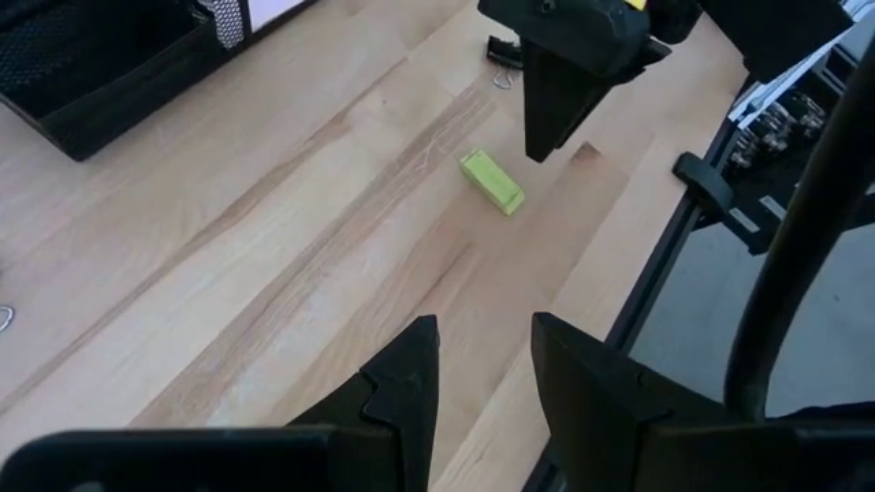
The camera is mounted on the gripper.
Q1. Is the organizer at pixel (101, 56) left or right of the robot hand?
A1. left

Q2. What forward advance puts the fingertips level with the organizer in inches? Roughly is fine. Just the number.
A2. 7

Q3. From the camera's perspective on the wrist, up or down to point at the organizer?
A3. up

